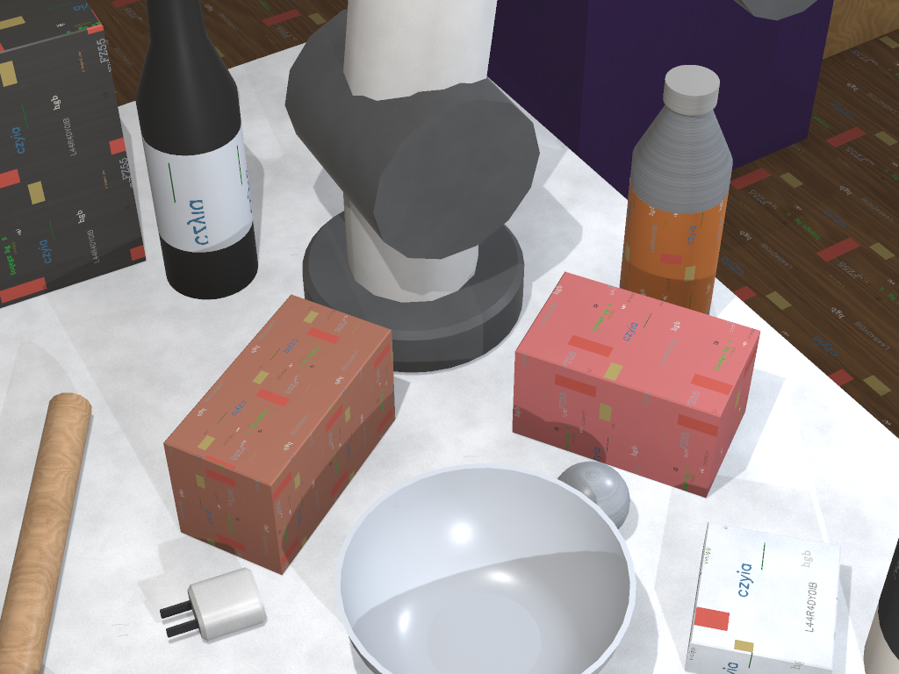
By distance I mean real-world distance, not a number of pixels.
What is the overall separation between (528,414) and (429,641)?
0.156m

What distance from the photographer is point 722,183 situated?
0.878 m

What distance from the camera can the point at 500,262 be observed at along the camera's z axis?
3.148 ft

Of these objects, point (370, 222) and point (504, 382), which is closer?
point (370, 222)

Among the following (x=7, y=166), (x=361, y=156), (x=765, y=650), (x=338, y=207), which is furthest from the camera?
(x=338, y=207)

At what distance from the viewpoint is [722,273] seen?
215.7 centimetres

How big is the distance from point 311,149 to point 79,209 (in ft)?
0.528

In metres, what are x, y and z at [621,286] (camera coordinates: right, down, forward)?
(0.106, -0.031, 0.955)

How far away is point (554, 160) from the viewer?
109.1 cm

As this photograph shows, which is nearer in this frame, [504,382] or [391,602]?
[391,602]

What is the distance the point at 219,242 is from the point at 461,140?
0.197 meters

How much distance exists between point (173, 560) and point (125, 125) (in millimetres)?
404

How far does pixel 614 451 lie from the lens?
2.871 feet

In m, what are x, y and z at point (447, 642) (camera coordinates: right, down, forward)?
(-0.001, 0.157, 0.794)

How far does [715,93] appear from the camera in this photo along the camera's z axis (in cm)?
84.8

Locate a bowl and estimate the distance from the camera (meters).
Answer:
[485,577], 0.822 meters

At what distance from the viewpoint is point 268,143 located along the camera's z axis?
110.6 centimetres

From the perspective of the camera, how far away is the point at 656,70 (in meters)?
2.085
